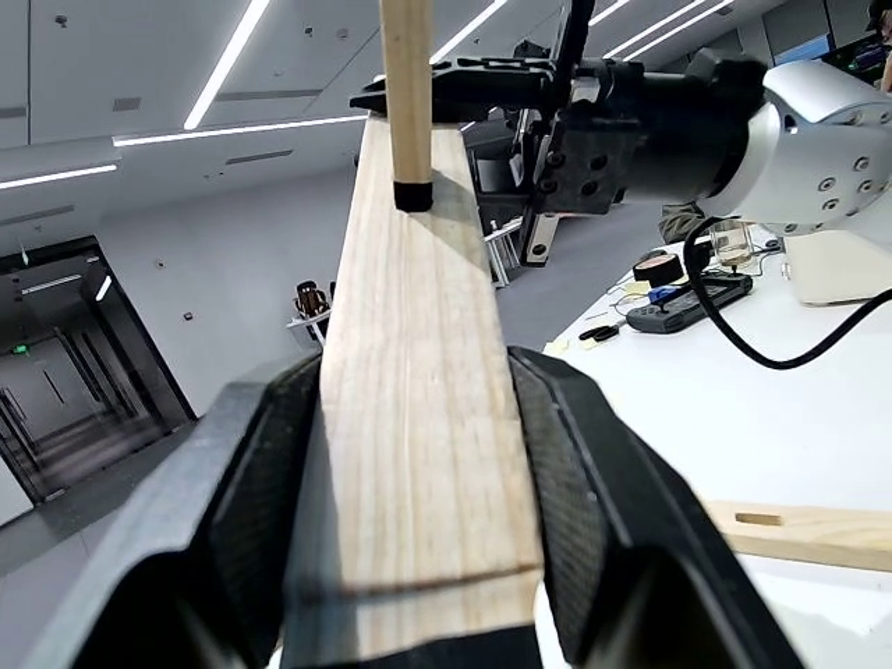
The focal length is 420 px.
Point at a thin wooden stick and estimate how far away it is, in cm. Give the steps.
Location: (406, 82)
Edge pixels: (385, 106), (431, 106)
Size in the image = 431 - 385 = 46 px
Actual size ≈ 1.2 cm
Distance from the camera = focal length * actual size / size in the image = 420 * 1.2 / 46 = 11.0 cm
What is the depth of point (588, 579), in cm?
5.5
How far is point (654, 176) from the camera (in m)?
0.205
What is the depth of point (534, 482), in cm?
7.4
